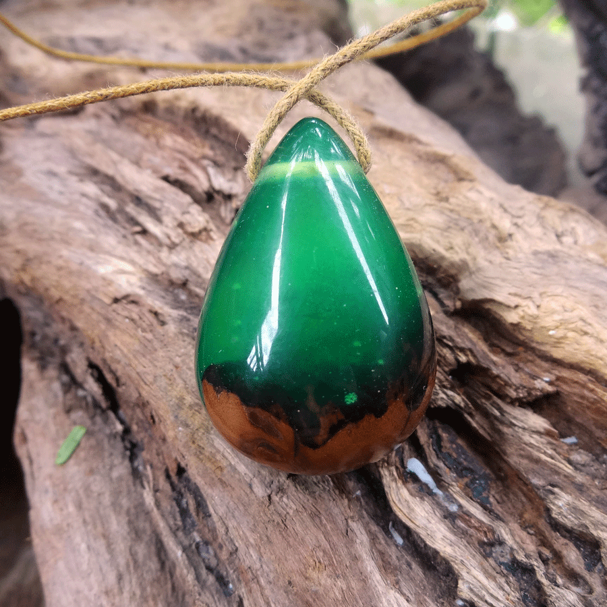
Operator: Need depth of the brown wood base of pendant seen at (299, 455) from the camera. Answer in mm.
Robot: Its depth is about 69 millimeters.
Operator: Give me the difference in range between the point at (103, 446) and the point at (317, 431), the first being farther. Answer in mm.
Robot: 25 millimeters farther.
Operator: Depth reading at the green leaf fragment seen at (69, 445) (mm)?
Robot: Looks like 94 millimeters.
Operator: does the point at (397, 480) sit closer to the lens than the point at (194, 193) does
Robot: Yep.
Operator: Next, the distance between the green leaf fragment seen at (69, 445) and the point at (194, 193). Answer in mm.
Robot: Roughly 46 millimeters in a straight line.
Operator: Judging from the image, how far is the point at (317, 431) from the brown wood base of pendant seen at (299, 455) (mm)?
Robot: About 4 millimeters.
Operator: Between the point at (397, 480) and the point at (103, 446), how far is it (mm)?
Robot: Just about 45 millimeters.
